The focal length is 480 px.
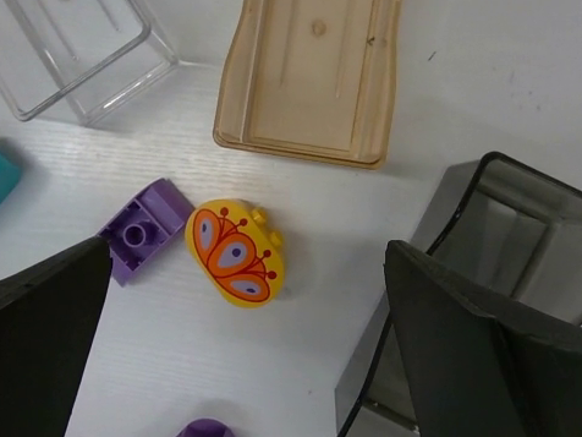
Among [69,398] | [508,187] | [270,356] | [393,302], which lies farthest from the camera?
[270,356]

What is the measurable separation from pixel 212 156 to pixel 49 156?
10.2cm

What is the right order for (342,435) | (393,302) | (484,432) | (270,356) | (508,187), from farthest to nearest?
(270,356)
(508,187)
(342,435)
(393,302)
(484,432)

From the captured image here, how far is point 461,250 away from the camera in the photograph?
283 mm

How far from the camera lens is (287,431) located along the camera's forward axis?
295 mm

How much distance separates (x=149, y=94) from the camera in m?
0.282

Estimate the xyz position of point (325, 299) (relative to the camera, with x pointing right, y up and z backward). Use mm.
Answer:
(20, -47, -288)

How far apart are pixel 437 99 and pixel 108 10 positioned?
204 millimetres

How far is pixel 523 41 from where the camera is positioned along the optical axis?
27.5 centimetres

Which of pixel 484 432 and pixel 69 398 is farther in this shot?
pixel 69 398

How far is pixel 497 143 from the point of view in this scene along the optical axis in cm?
27.9

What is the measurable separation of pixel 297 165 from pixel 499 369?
0.698 feet

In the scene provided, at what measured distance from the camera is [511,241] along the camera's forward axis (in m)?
0.283

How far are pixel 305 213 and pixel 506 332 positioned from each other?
207 millimetres

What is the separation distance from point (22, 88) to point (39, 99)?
13 millimetres

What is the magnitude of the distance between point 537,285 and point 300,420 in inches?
6.20

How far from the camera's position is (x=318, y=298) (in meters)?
0.288

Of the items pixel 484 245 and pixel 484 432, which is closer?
pixel 484 432

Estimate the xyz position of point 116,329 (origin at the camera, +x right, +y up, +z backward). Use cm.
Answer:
(-10.7, -6.8, -29.3)

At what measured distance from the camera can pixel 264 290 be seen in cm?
25.7

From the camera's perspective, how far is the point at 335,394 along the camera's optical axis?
29.0 cm

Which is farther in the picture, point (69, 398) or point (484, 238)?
point (484, 238)

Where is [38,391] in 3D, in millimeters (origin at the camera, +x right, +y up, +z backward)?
(-56, -38, -104)
